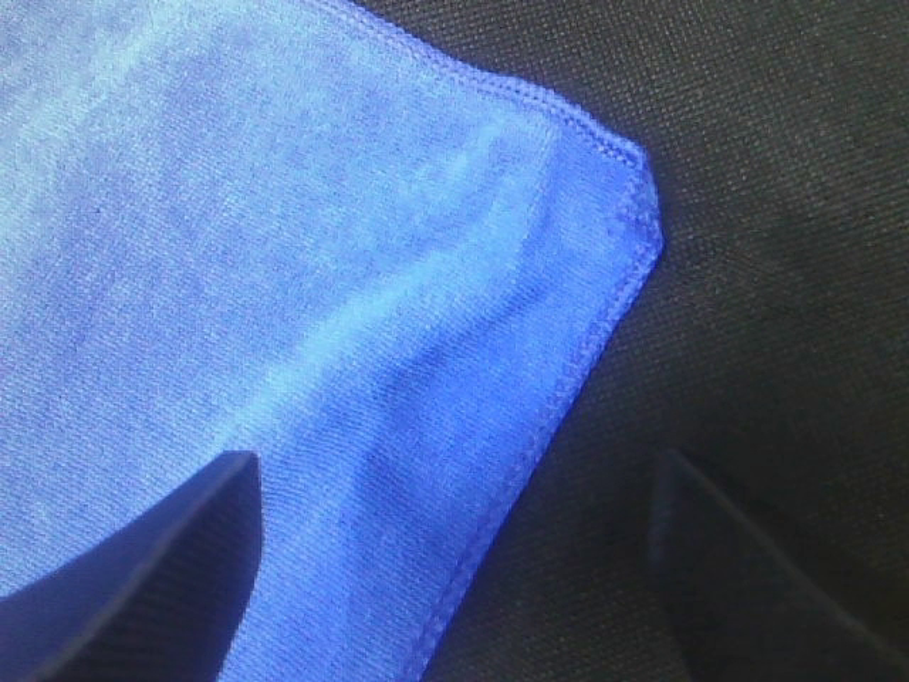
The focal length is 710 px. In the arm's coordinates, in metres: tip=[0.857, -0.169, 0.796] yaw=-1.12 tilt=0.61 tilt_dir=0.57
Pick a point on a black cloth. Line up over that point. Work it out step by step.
Black cloth: at (759, 355)
Where the gripper would land: (463, 499)
Offset right in the image ~ 0.064 m
Offset up in the image ~ 0.030 m
Image right, in the arm's axes = (cos(yaw), sin(yaw)) = (cos(-1.12), sin(-1.12)) = (0.436, -0.900)
Image up, in the arm's axes = (-sin(yaw), cos(yaw)) = (0.900, 0.436)
Move = offset right * image right + offset up * image up = 0.064 * (0.436, -0.900) + 0.030 * (0.900, 0.436) = (0.055, -0.045) m
Goal = tip + move = (0.857, -0.169) + (0.055, -0.045) = (0.912, -0.214) m
Length of the move = sqrt(0.055**2 + (-0.045)**2) = 0.071 m
Lined up before moving (within 0.02 m)? 0.071 >= 0.02, so no
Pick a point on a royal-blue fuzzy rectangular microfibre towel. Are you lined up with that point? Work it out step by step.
Royal-blue fuzzy rectangular microfibre towel: at (345, 255)
Where the gripper would land: (463, 499)
Offset right in the image ~ -0.027 m
Offset up in the image ~ 0.054 m
Image right, in the arm's axes = (cos(yaw), sin(yaw)) = (cos(-1.12), sin(-1.12)) = (0.436, -0.900)
Image up, in the arm's axes = (-sin(yaw), cos(yaw)) = (0.900, 0.436)
Move = offset right * image right + offset up * image up = -0.027 * (0.436, -0.900) + 0.054 * (0.900, 0.436) = (0.037, 0.048) m
Goal = tip + move = (0.857, -0.169) + (0.037, 0.048) = (0.894, -0.121) m
Length of the move = sqrt(0.037**2 + 0.048**2) = 0.061 m
Lined up (within 0.02 m)? 0.061 >= 0.02, so no
